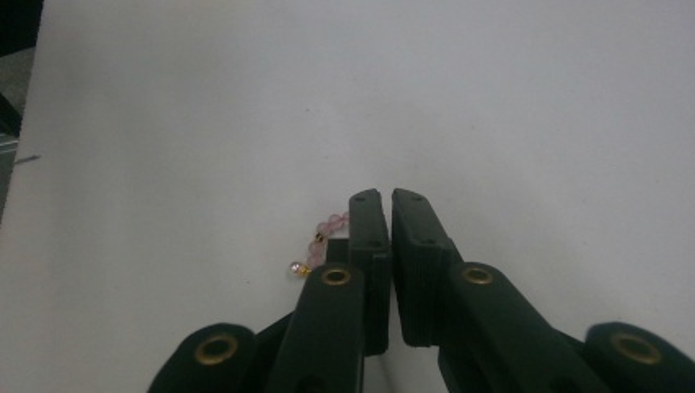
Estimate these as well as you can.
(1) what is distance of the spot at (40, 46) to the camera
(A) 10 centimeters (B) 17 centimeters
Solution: B
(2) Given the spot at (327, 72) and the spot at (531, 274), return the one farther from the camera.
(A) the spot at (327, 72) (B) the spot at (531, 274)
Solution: A
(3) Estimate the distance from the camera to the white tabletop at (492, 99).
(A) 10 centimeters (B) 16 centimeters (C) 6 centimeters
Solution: B
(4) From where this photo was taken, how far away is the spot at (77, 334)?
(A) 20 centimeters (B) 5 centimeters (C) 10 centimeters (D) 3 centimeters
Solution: C
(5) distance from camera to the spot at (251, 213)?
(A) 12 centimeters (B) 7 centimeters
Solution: A
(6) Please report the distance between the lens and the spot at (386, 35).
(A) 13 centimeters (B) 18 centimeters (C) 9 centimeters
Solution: B
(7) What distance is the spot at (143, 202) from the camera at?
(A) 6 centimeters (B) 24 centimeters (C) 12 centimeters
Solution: C
